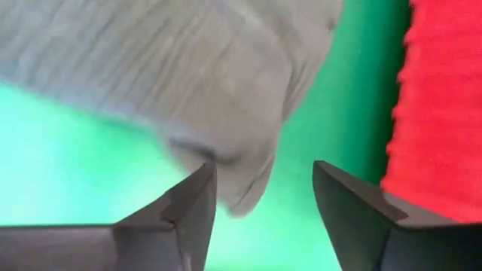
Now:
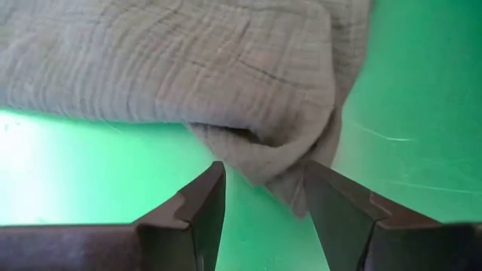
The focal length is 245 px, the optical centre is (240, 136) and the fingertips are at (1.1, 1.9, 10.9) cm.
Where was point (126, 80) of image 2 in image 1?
[113, 79]
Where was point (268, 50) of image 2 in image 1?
[240, 81]
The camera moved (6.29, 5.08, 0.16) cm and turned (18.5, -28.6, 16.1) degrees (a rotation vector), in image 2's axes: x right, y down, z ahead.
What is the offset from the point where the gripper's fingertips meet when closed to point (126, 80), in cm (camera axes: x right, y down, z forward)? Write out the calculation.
In image 1: (113, 79)
Lens distortion: small
With the camera's turn undone = (113, 79) rotated by (-18.5, 28.6, -16.1) degrees = (246, 178)
Shift in x = 246 - 126 = 120 px
Pixels from centre = 246 - 240 = 6 px
Depth = (focal length * move right - pixels from centre * move ahead) / shift = (245 * 6.29 - 6 * 0.16) / 120 = (1541.05 - 0.96) / 120 = 1540.09 / 120 = 12.8 cm
Right of the camera = (x - centre x) * depth / focal length = (126 - 240) * 12.8 / 245 = -6.0 cm
Down from the camera = (y - centre y) * depth / focal length = (80 - 136) * 12.8 / 245 = -2.9 cm
Offset = (right, down, depth) - fingertips = (-6.0, -2.9, 12.8) - (1.1, 1.9, 10.9) = (-7.1, -4.8, 1.9) cm
Between the fingers? no
